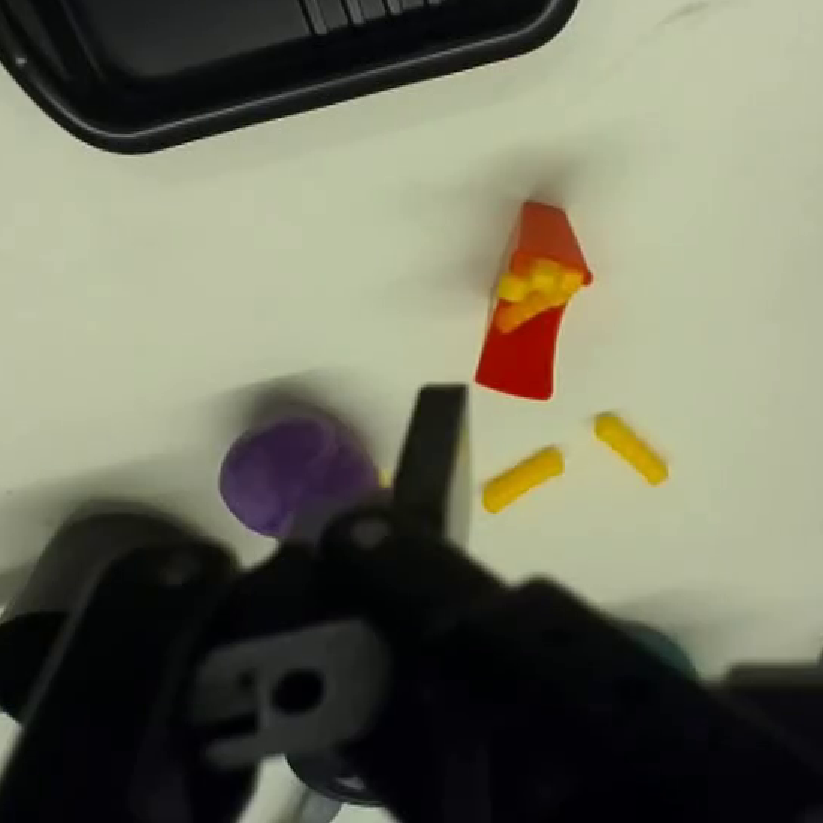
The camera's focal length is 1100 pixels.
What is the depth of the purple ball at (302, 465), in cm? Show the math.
Physical size ≈ 7.1 cm
Edges: (226, 502), (356, 441)
Size in pixels = sqrt((356 - 226)^2 + (502 - 441)^2) = 144 px
Distance = focal length * physical size / size in pixels = 1100 * 7.1 / 144 = 54.2 cm
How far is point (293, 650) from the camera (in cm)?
11.3
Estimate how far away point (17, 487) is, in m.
0.62
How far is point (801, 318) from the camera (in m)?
0.58
